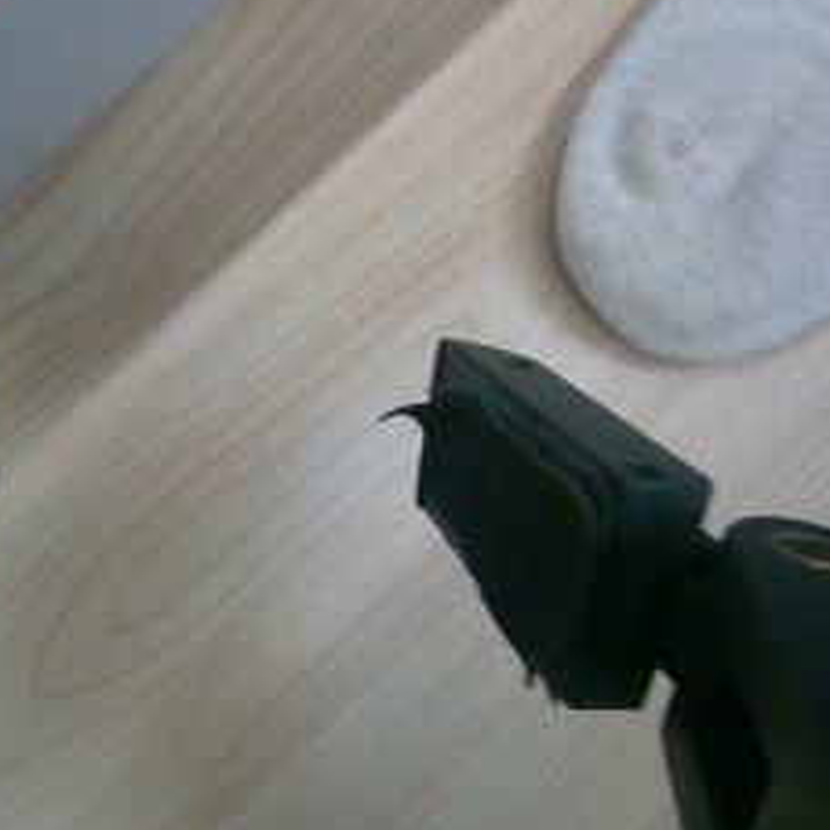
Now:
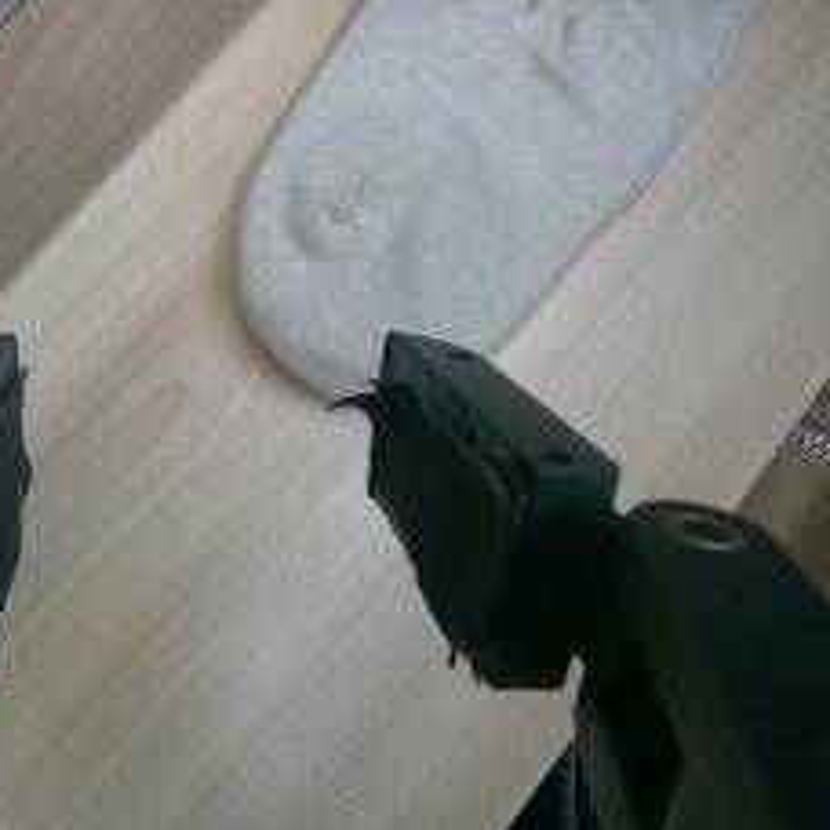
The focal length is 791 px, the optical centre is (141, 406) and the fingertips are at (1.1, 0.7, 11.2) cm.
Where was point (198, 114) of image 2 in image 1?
[522, 30]
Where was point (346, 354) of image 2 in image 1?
[675, 299]
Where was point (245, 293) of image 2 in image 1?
[564, 224]
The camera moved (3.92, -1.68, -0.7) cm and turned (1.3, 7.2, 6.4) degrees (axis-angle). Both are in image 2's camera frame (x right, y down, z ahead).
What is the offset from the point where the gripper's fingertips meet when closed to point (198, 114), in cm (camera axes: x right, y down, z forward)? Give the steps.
In image 1: (522, 30)
Lens distortion: small
Without the rotation = (522, 30) rotated by (-1.3, -7.2, -6.4) degrees = (363, 36)
Disparity in x = 363 - 198 = 165 px
Pixels from centre = 363 - 141 = 222 px
Depth = (focal length * move right - pixels from centre * move ahead) / disparity = (791 * 3.92 - 222 * (-0.7)) / 165 = (3100.72 - (-155.4)) / 165 = 3256.12 / 165 = 19.7 cm
Right of the camera = (x - centre x) * depth / focal length = (198 - 141) * 19.7 / 791 = 1.4 cm
Down from the camera = (y - centre y) * depth / focal length = (114 - 406) * 19.7 / 791 = -7.3 cm
From the fingertips = (right, down, depth) - fingertips = (1.4, -7.3, 19.7) - (1.1, 0.7, 11.2) = (0.3, -8.0, 8.5) cm
Between the fingers? no
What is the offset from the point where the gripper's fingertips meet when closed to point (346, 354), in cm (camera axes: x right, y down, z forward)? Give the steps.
In image 1: (675, 299)
Lens distortion: small
Without the rotation = (675, 299) rotated by (-1.3, -7.2, -6.4) degrees = (527, 275)
Disparity in x = 527 - 346 = 181 px
Pixels from centre = 527 - 141 = 386 px
Depth = (focal length * move right - pixels from centre * move ahead) / disparity = (791 * 3.92 - 386 * (-0.7)) / 181 = (3100.72 - (-270.2)) / 181 = 3370.92 / 181 = 18.6 cm
Right of the camera = (x - centre x) * depth / focal length = (346 - 141) * 18.6 / 791 = 4.8 cm
Down from the camera = (y - centre y) * depth / focal length = (354 - 406) * 18.6 / 791 = -1.2 cm
From the fingertips = (right, down, depth) - fingertips = (4.8, -1.2, 18.6) - (1.1, 0.7, 11.2) = (3.7, -1.9, 7.4) cm
Between the fingers? no
